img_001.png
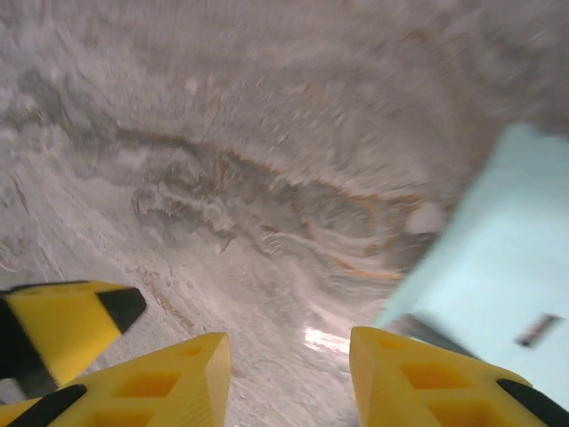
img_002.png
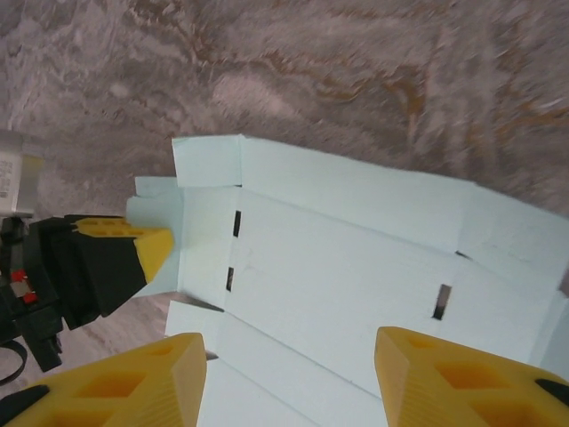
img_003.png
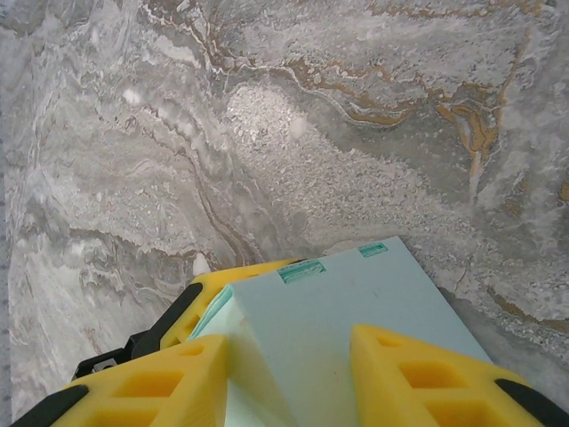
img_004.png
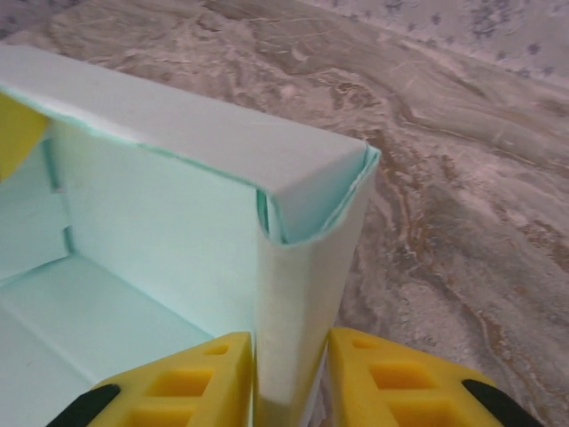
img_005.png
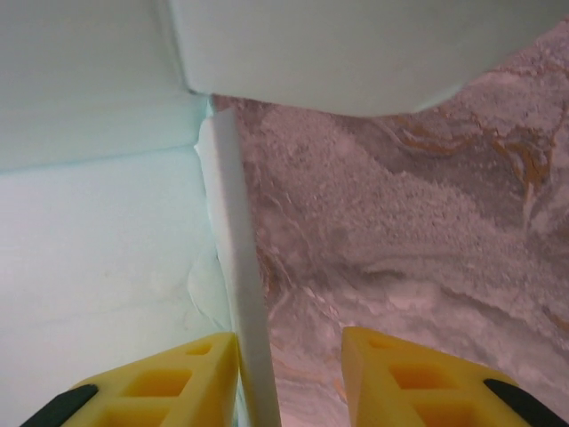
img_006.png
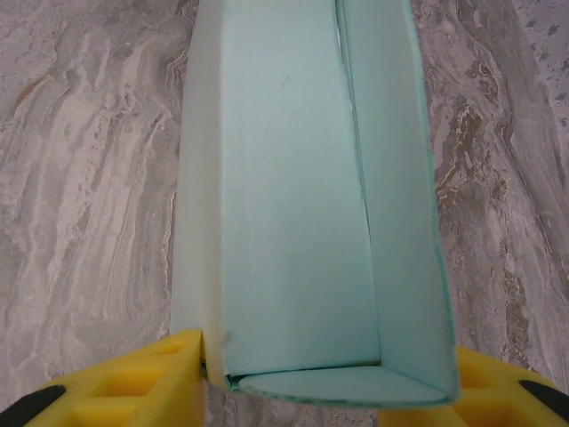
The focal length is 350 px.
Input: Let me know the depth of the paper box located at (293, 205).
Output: 0.083 m
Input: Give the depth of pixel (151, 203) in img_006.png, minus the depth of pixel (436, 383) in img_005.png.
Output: 0.101 m
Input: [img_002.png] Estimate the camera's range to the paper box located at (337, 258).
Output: 0.224 m
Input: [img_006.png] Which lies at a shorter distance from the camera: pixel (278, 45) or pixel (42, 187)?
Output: pixel (278, 45)
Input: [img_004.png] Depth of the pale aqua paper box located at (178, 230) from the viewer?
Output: 0.150 m
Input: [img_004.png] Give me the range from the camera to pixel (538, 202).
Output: 0.287 m
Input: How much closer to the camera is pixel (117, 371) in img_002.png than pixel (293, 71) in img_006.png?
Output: 0.024 m
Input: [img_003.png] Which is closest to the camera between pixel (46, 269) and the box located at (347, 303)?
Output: the box located at (347, 303)
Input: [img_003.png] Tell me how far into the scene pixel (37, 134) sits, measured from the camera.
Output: 0.488 m
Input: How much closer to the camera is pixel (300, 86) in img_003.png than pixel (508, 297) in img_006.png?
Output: 0.071 m
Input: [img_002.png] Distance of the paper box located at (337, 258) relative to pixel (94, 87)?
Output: 0.337 m
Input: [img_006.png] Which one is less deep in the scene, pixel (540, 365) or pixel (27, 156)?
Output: pixel (27, 156)
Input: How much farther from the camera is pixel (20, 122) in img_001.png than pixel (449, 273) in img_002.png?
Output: 0.173 m
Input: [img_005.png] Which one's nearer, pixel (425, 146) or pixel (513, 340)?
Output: pixel (513, 340)
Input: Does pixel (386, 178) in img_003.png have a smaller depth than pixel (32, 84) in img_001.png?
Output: yes
